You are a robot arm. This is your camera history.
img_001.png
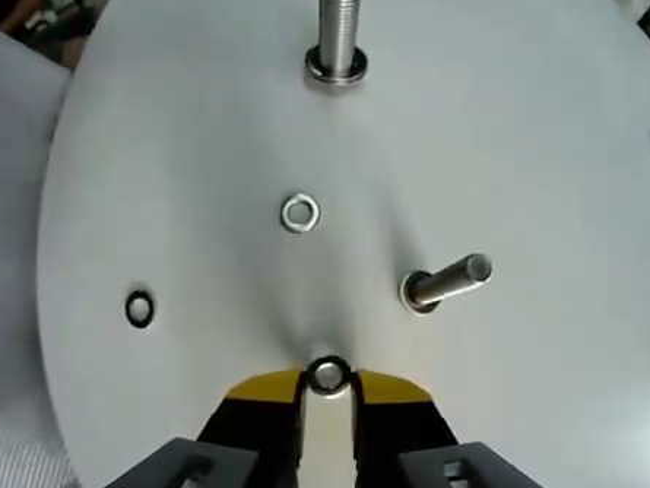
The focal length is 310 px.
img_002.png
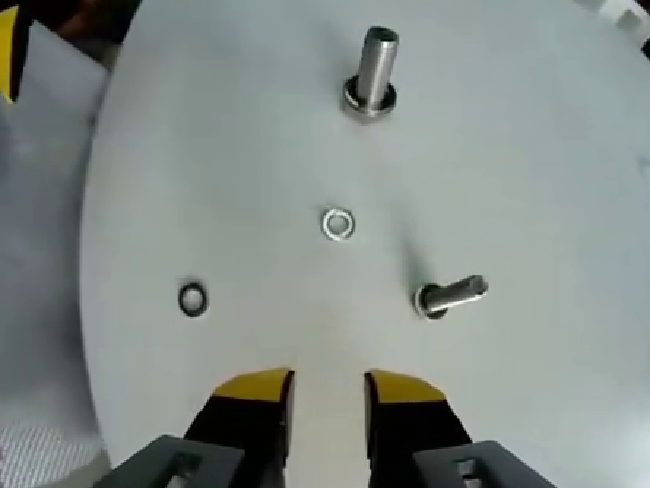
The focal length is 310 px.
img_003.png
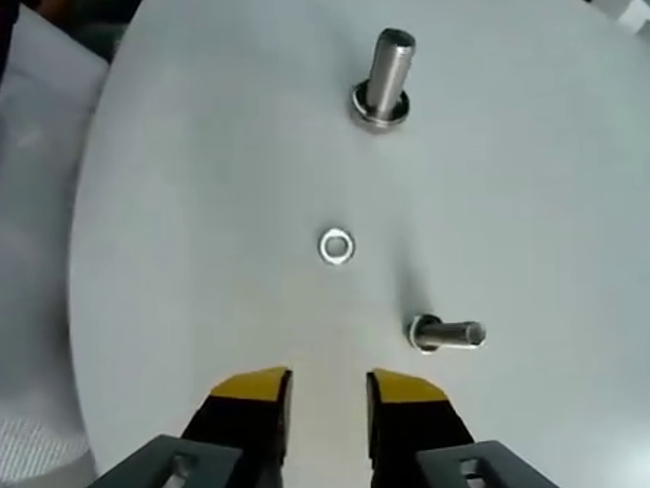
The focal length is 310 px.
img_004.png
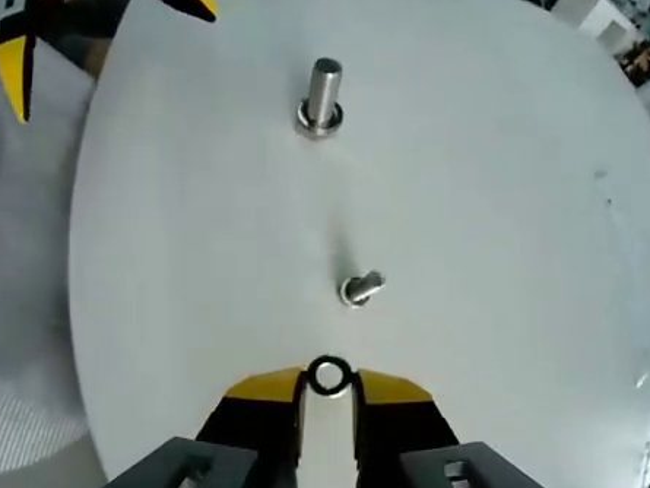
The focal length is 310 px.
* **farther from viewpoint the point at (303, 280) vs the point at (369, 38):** The point at (369, 38)
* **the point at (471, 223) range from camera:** 23.2 cm
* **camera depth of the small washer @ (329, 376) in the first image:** 12.2 cm
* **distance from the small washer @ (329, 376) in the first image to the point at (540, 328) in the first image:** 11.2 cm
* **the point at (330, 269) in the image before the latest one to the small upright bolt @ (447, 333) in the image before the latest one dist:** 6.9 cm
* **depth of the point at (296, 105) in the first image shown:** 16.3 cm
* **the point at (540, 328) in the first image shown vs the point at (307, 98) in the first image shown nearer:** The point at (540, 328) in the first image shown
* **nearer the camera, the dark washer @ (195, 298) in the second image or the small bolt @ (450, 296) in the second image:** The small bolt
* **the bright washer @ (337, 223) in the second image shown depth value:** 17.6 cm
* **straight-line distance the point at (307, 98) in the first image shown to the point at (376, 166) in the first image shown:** 5.8 cm
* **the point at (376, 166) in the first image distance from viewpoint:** 15.2 cm
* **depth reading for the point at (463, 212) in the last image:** 23.4 cm
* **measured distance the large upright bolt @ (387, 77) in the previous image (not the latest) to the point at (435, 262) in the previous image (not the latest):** 10.2 cm
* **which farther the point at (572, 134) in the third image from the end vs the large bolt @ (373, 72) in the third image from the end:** The point at (572, 134) in the third image from the end
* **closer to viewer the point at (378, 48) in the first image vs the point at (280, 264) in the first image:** The point at (280, 264) in the first image
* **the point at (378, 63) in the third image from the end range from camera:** 15.1 cm
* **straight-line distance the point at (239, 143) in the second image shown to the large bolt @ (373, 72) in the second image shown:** 9.5 cm
